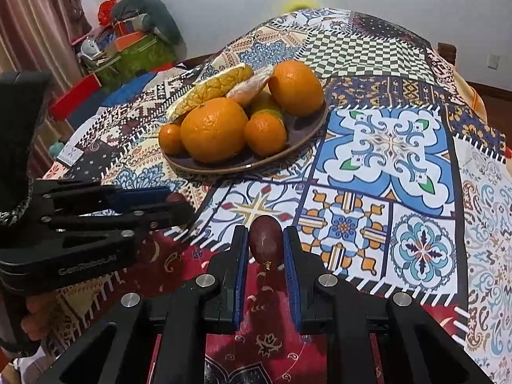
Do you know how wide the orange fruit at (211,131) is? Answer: 6.2 centimeters
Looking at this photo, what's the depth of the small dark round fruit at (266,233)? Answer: 11.0 centimeters
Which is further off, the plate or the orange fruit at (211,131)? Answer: the plate
